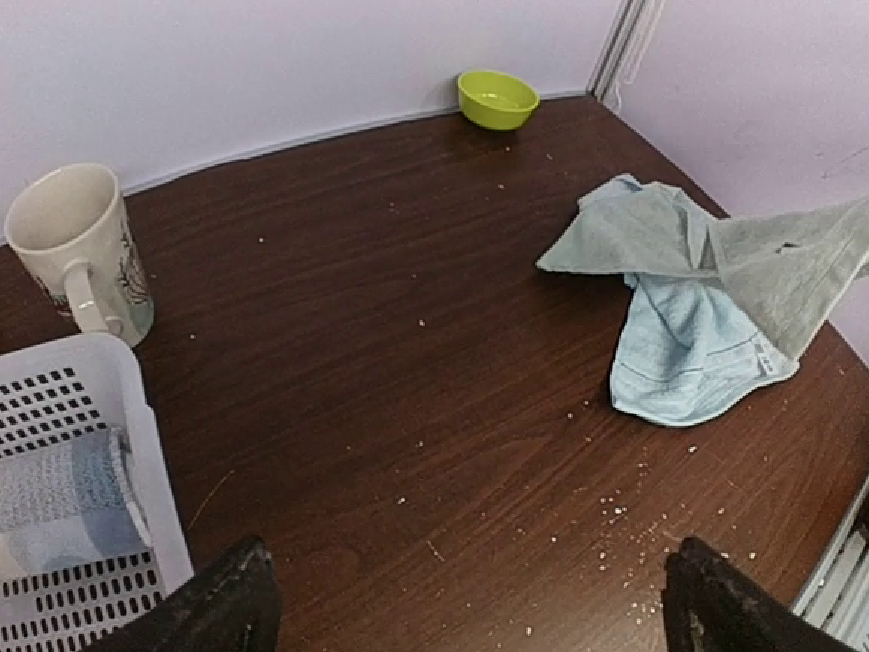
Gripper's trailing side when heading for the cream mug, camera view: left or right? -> right
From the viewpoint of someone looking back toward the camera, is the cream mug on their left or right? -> right
